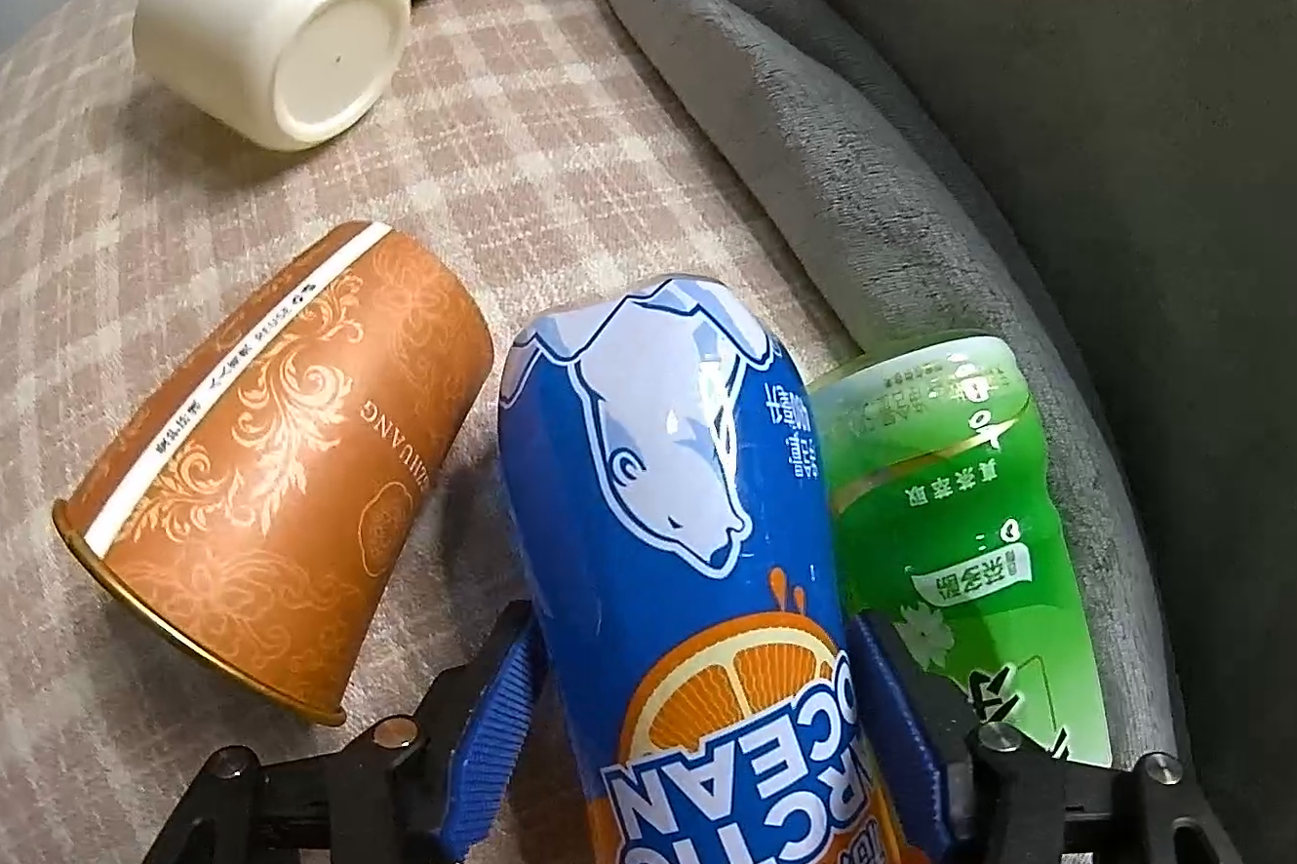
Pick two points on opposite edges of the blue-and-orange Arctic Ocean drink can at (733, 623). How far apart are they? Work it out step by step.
True size ≈ 4.6 cm
Endpoints: (548, 667), (838, 599)
Size in pixels = √((838 - 548)² + (667 - 599)²) = 298 px
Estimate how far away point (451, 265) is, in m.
0.150
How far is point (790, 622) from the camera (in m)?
0.080
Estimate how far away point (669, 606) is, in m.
0.079
